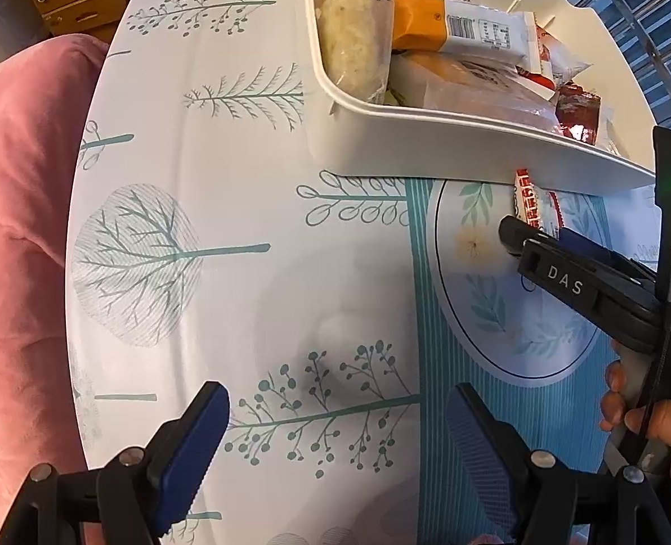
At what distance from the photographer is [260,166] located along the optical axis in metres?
0.205

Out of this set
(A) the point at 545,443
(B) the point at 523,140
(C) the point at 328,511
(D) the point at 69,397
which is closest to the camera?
(B) the point at 523,140

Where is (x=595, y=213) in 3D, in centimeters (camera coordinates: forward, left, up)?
(26.1, -24.7, 6.2)

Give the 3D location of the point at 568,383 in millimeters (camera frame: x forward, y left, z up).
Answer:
(229, -192, -88)

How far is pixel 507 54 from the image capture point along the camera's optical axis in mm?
180

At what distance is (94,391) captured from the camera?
16.6 centimetres

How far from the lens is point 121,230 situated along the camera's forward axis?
18.4cm

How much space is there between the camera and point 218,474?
0.173 m

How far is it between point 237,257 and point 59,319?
33.5 centimetres

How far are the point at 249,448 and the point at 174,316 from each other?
8.8 centimetres

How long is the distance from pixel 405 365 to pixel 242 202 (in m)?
0.139

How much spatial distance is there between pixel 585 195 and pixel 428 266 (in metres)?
0.196

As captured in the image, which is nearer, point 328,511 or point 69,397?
point 328,511

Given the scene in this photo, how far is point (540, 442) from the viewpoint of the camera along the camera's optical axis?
0.710 feet

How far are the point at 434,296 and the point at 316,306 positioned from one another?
2.98 inches

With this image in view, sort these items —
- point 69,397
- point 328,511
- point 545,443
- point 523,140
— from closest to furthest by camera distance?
point 523,140 < point 328,511 < point 545,443 < point 69,397

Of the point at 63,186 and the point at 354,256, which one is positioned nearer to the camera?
the point at 354,256

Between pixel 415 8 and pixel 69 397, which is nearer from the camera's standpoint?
pixel 415 8

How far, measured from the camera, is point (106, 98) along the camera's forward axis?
0.629ft

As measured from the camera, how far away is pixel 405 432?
7.79 inches

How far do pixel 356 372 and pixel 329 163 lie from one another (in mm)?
123

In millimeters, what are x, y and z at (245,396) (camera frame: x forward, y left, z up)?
(184, 51, -70)

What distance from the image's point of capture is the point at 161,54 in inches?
8.04
